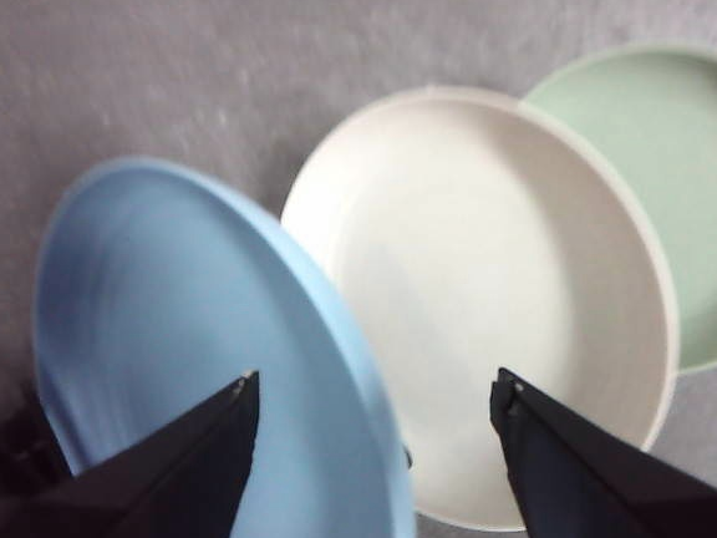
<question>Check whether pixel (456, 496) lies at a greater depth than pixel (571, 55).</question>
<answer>No</answer>
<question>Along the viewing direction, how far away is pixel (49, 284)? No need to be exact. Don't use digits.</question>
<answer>Two hundred forty-three millimetres</answer>
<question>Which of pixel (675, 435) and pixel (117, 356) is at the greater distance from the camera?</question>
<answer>Pixel (675, 435)</answer>
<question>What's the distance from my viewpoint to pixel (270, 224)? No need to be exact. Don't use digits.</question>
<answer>One hundred fifty-three millimetres</answer>
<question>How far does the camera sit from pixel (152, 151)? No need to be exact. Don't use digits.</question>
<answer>Three hundred seventy-five millimetres</answer>
